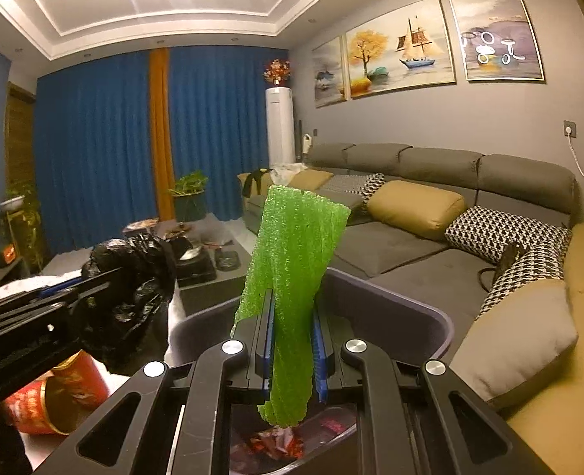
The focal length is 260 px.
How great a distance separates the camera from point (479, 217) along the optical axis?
1034 mm

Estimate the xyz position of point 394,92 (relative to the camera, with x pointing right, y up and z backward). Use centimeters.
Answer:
(86.8, 122.5, -182.3)

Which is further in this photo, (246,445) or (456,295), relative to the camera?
(456,295)

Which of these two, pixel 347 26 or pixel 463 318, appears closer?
pixel 463 318

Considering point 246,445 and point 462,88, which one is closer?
point 246,445

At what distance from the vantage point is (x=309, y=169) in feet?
8.525

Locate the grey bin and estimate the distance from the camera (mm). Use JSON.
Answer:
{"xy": [431, 317], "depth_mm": 211}

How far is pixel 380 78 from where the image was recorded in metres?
1.898

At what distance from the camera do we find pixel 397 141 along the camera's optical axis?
1955 mm

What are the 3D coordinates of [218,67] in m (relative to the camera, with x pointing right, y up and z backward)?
(-0.959, 2.218, -2.766)

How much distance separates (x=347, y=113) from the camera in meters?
2.425

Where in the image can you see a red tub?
[55,400]

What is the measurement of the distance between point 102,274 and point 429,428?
15.3 cm

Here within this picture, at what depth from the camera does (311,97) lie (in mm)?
2910

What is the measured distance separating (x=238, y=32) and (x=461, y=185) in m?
2.959

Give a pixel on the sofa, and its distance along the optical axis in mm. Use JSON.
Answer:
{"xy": [419, 245], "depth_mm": 1250}

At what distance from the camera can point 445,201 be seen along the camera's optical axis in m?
1.260

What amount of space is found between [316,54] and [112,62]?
102.05 inches

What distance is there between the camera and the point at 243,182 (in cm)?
274.0

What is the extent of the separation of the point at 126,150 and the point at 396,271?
3.106 meters
